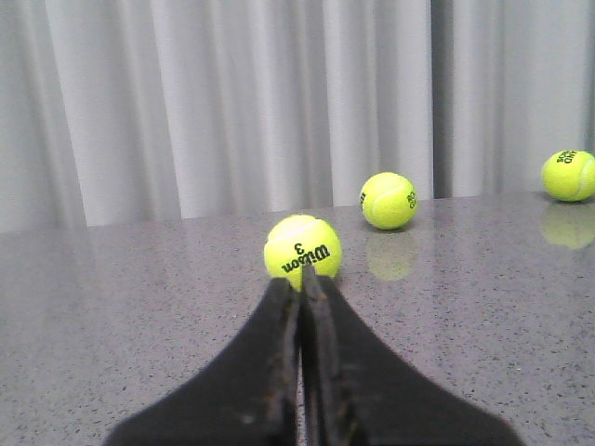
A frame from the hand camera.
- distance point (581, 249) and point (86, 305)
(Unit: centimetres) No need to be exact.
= 46
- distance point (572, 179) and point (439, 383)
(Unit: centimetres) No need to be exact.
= 41
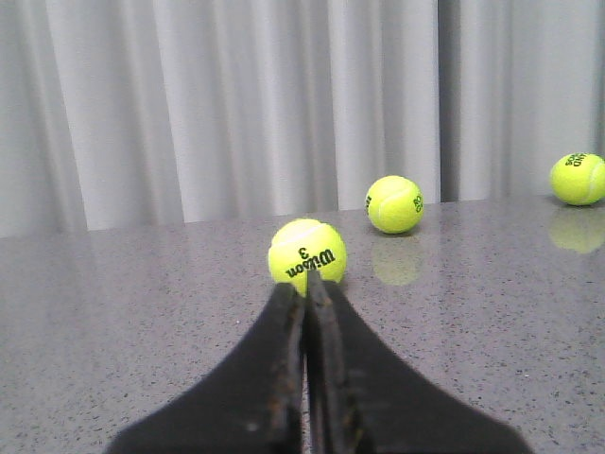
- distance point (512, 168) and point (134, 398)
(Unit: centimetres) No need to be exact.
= 59
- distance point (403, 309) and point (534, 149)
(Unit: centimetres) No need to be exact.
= 42
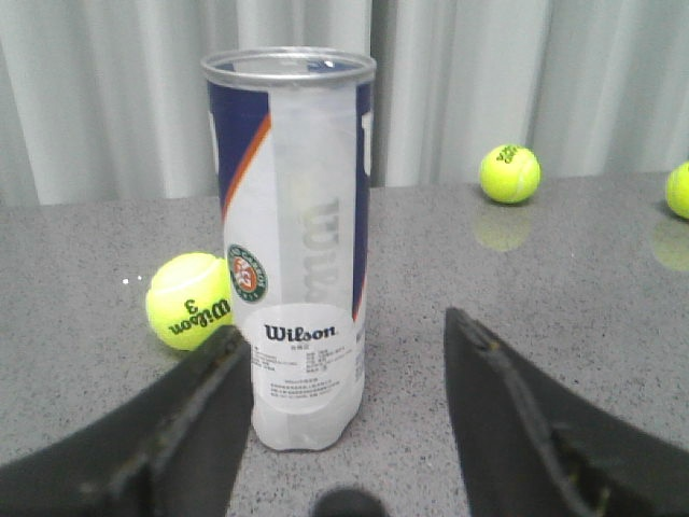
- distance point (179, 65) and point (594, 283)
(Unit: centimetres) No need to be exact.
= 46
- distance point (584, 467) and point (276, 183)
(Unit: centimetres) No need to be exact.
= 17
